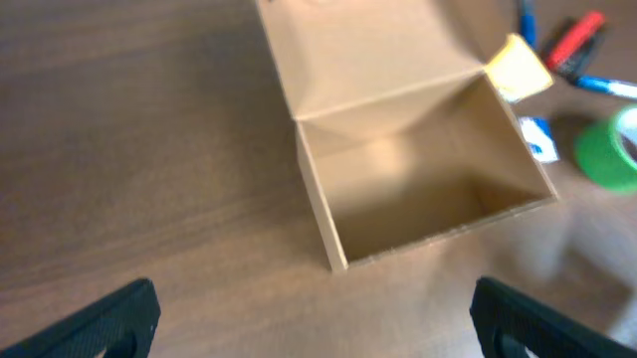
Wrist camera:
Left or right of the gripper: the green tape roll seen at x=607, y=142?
It's right for the green tape roll seen at x=607, y=142.
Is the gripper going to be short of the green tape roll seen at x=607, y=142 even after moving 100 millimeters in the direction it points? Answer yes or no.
yes
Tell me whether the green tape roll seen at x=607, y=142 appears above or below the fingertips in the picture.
The green tape roll seen at x=607, y=142 appears above the fingertips in the picture.
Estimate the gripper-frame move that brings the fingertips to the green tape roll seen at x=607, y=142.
Measured from the fingertips in the tool frame, the green tape roll seen at x=607, y=142 lies 319 millimeters right, 47 millimeters down and 266 millimeters forward.
